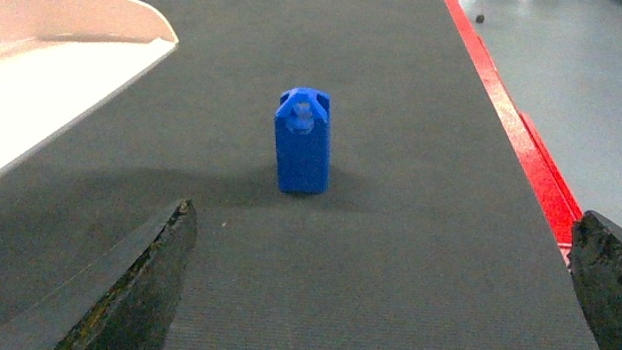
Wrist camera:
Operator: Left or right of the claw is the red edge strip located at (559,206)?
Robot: right
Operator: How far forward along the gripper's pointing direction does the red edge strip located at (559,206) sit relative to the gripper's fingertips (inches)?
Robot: 9.8 inches
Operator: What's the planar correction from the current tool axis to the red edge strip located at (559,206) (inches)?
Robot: 7.5 inches to the right and 8.5 inches down
